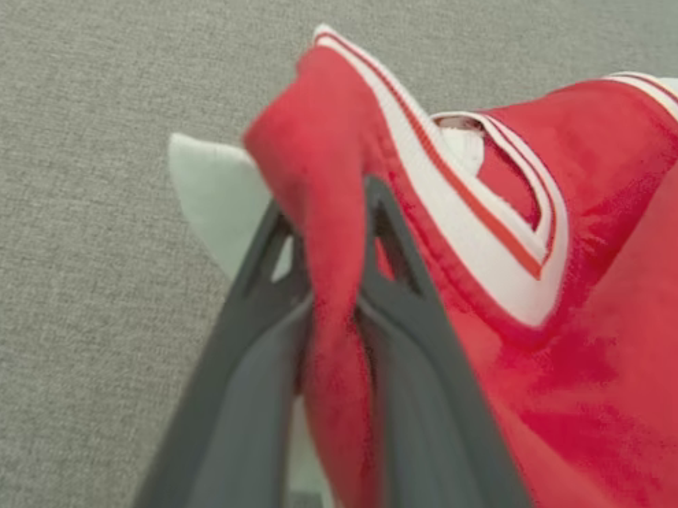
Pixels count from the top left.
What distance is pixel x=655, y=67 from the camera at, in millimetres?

335 millimeters

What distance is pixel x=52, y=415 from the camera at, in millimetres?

177 millimeters

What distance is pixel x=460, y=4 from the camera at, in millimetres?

335 millimeters

